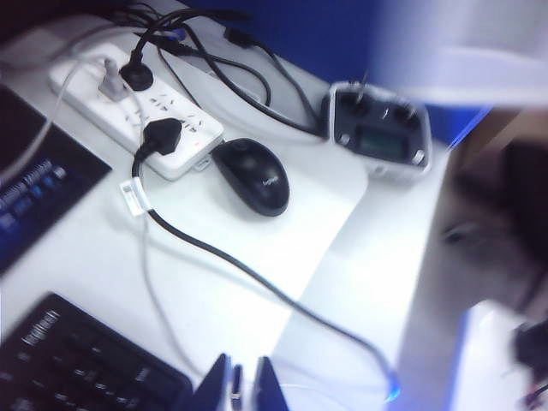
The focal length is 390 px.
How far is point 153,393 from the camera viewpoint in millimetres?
297

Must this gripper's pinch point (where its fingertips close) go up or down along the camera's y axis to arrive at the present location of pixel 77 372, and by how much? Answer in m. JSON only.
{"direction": "down", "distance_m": 0.085}

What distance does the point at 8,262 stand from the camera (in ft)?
1.083

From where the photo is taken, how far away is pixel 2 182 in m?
0.363

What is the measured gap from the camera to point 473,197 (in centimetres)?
150.3

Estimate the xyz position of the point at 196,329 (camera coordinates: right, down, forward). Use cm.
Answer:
(-7.5, 10.9, 34.6)

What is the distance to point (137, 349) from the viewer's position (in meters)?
0.312

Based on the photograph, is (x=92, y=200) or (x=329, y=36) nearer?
(x=92, y=200)

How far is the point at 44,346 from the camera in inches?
11.58

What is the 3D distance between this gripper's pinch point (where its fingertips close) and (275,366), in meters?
0.314

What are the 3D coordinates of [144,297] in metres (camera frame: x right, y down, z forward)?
(-0.122, 0.082, 0.349)

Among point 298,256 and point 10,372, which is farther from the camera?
point 298,256

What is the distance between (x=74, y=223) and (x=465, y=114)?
0.543 meters

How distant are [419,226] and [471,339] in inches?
5.97

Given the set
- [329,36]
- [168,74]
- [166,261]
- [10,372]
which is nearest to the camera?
[10,372]

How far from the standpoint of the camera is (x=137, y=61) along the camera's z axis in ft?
1.401

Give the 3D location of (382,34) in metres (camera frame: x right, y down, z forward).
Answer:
(0.143, -0.243, 0.554)

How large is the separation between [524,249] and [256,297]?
36.08 inches

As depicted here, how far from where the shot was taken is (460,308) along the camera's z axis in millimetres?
1250

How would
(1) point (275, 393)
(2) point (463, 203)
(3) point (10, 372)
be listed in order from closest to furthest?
(1) point (275, 393), (3) point (10, 372), (2) point (463, 203)

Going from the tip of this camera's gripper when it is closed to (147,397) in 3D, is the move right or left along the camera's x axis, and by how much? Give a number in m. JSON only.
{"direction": "left", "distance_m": 0.091}

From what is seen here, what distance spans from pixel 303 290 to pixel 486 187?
1.329m

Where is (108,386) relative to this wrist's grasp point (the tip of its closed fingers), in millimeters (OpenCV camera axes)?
(-119, 96, 195)

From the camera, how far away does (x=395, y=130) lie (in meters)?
0.566

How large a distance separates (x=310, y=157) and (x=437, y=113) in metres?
0.249

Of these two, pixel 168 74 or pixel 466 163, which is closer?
pixel 168 74

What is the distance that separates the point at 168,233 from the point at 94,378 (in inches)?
5.61
